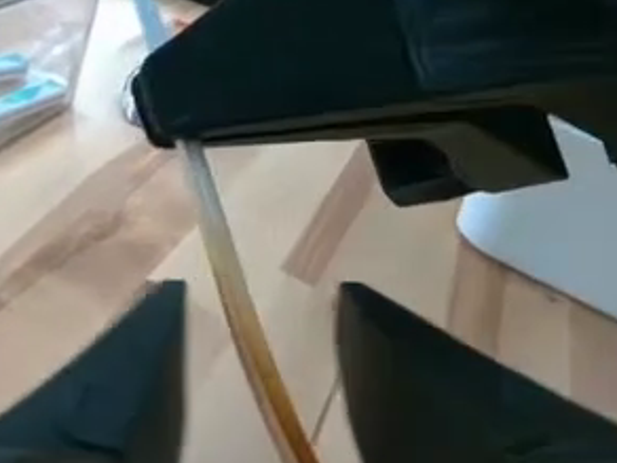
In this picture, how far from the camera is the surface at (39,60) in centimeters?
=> 39.1 cm
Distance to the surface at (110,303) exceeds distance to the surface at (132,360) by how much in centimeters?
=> 18.9 cm
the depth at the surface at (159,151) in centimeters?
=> 36.1 cm
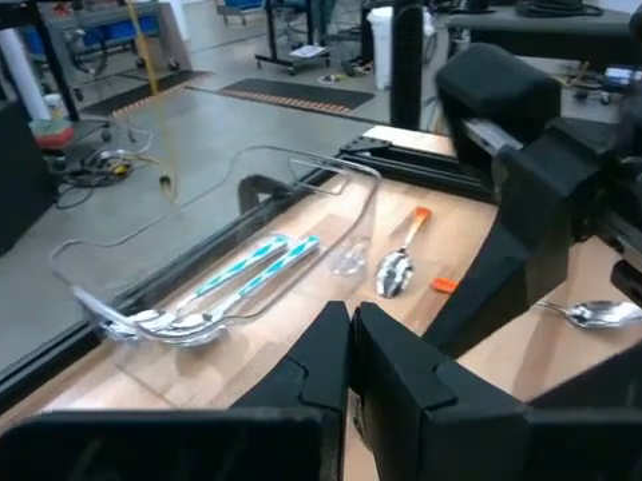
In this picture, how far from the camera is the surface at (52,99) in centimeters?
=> 323.0 cm
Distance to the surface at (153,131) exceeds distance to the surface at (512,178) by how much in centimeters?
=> 318.2 cm
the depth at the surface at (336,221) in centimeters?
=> 52.7 cm
